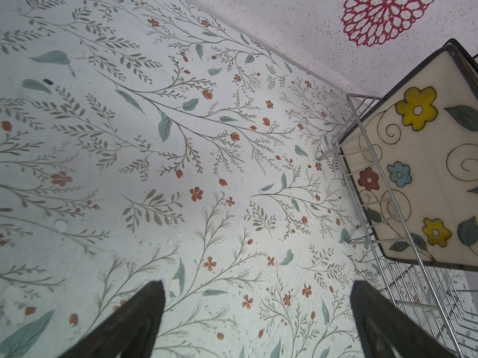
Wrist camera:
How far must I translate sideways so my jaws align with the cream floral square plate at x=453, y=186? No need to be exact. Right 220 mm.
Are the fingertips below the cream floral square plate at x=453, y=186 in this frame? Yes.
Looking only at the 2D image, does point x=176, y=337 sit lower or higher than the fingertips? Lower.
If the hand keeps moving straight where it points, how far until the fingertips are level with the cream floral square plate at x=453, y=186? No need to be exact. Approximately 131 mm.
